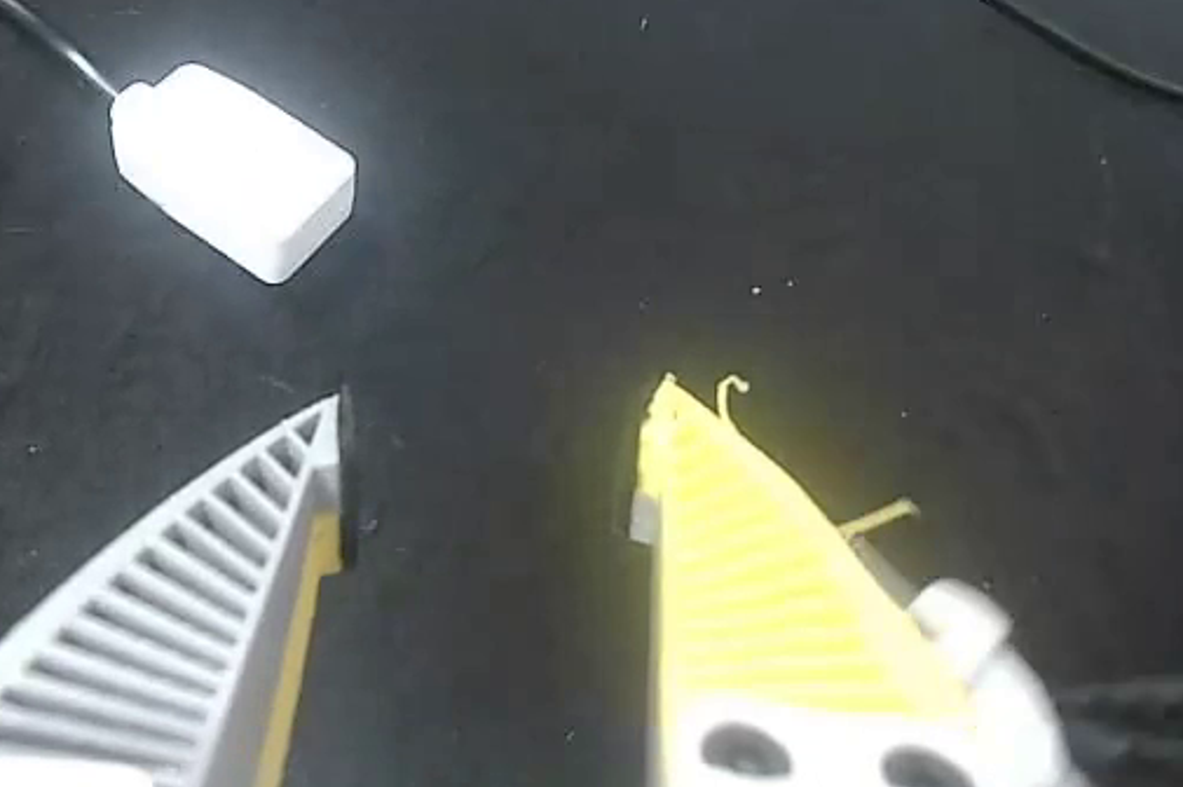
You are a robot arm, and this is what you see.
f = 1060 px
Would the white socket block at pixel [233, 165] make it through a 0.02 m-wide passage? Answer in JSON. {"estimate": false}
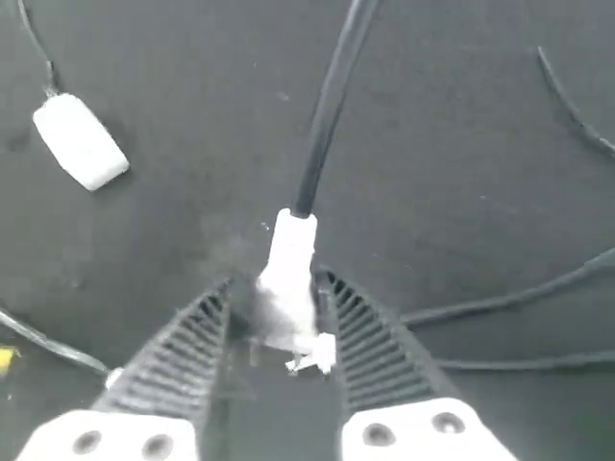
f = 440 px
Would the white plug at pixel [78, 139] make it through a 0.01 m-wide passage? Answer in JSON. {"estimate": false}
